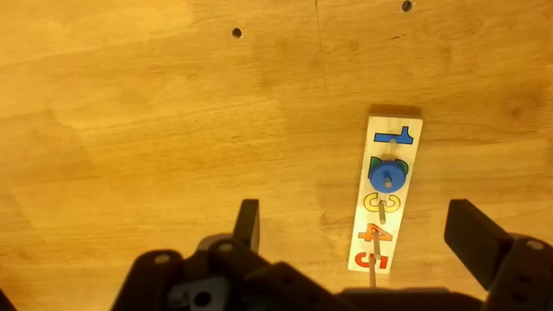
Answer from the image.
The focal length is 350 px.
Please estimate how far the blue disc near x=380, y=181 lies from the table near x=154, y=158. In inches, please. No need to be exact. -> The vector from the blue disc to the table has a length of 11 inches.
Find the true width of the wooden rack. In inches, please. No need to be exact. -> The real width of the wooden rack is roughly 2 inches.
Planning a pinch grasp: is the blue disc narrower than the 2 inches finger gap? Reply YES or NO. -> YES
